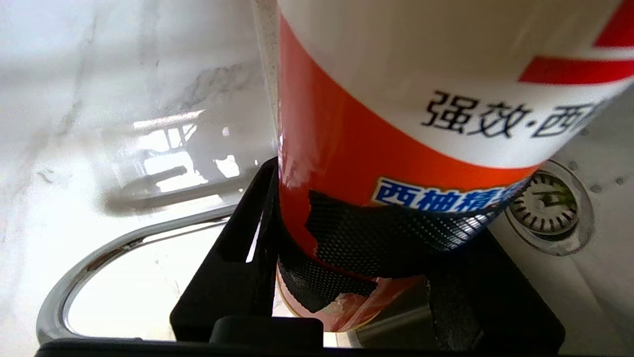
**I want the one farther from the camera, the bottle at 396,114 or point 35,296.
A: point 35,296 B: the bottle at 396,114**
A

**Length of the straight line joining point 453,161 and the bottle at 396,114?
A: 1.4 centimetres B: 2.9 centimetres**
A

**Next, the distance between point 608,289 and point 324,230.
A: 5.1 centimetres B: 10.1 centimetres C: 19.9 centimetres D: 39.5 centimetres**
D

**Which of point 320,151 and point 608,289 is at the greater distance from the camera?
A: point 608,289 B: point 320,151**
A

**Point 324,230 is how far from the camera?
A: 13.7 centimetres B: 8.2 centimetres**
B

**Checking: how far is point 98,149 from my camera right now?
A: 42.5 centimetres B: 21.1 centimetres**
A

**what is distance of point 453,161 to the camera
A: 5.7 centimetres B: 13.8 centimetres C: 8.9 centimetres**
A

